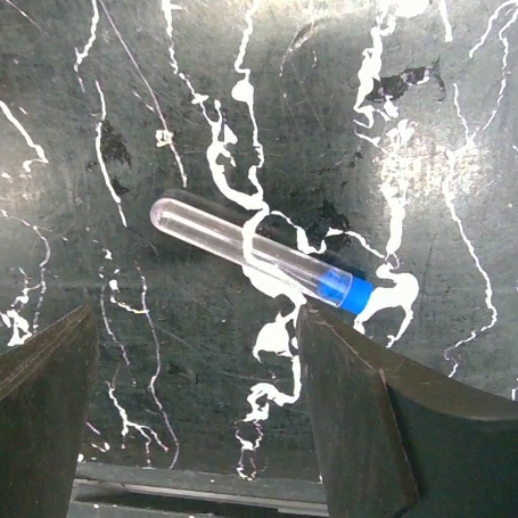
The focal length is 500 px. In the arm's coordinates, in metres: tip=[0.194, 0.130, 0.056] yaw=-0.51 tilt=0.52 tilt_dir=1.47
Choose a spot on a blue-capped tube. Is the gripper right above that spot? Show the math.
Blue-capped tube: pixel (178, 219)
Spot straight below the gripper: (209, 250)
Error right in the image ≈ -0.012 m
Error up in the image ≈ 0.012 m
Image right, in the arm's axes = (cos(yaw), sin(yaw)) = (cos(-0.51), sin(-0.51)) = (0.873, -0.488)
Image up, in the arm's axes = (-sin(yaw), cos(yaw)) = (0.488, 0.873)
Move = error right · image right + error up · image up = -0.012 · (0.873, -0.488) + 0.012 · (0.488, 0.873) = (-0.005, 0.016) m
Target = tip + move = (0.194, 0.130) + (-0.005, 0.016) = (0.189, 0.146) m
Distance to move = √((-0.005)² + 0.016²) = 0.017 m
Lined up (within 0.02 m)? 0.017 < 0.02, so yes
